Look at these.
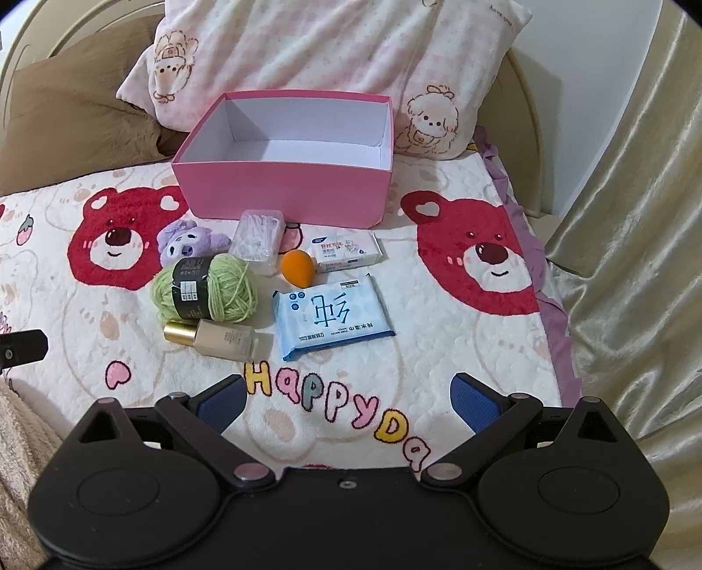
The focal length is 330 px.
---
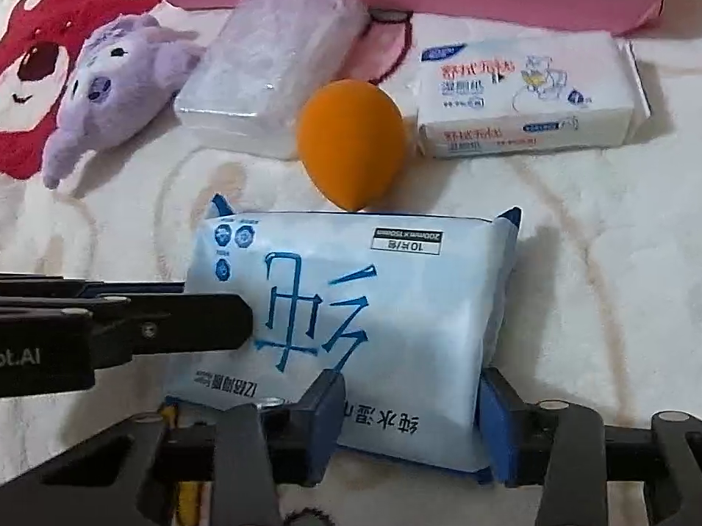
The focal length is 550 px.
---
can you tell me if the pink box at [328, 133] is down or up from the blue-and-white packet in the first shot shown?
up
